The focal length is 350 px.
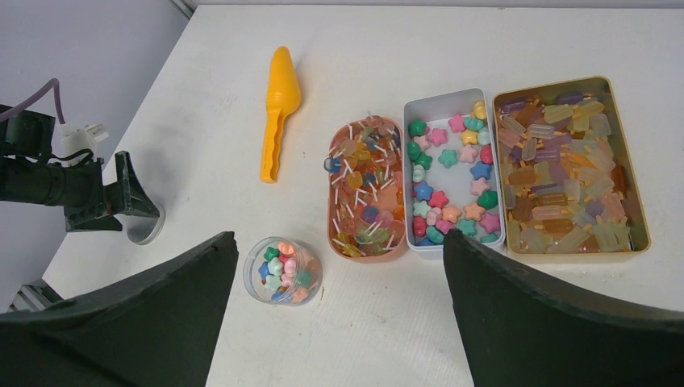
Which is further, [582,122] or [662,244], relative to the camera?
[582,122]

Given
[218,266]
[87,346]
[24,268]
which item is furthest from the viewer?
[24,268]

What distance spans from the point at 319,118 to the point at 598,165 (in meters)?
0.38

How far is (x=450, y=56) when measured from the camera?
50.1 centimetres

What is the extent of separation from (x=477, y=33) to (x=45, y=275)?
3.064ft

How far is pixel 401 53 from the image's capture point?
53.8 cm

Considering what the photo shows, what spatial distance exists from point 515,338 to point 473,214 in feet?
1.09

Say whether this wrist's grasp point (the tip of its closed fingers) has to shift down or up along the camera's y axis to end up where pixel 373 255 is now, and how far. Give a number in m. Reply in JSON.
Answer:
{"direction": "down", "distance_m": 0.052}

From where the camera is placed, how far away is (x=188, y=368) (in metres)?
0.10

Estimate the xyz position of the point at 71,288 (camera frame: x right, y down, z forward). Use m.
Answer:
(-0.528, 0.178, 0.670)

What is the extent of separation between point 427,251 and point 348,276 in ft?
0.40

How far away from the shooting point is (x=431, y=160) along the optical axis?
0.45 meters

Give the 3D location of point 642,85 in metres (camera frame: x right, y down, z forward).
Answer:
(0.337, -0.126, 0.388)

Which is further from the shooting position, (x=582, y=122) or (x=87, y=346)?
(x=582, y=122)

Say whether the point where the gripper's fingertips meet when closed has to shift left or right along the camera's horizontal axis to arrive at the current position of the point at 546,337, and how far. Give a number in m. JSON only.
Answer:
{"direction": "right", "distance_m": 0.044}

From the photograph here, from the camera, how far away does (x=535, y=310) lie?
0.08 m

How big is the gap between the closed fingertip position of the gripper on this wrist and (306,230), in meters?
0.35

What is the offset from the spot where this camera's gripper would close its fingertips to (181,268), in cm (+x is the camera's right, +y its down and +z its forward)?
(-4.5, 0.3, -5.0)

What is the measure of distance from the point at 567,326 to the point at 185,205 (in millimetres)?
641

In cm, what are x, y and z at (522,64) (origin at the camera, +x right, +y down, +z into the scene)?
(23.5, -17.3, 45.3)

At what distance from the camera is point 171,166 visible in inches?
26.40

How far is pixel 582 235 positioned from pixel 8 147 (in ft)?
2.24

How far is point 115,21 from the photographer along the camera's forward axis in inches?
29.31

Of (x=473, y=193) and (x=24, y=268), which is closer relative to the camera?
(x=473, y=193)

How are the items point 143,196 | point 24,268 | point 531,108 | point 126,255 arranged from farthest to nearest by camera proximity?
point 24,268
point 126,255
point 143,196
point 531,108

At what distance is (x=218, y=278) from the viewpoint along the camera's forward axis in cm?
12.6

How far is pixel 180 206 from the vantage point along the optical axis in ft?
2.04
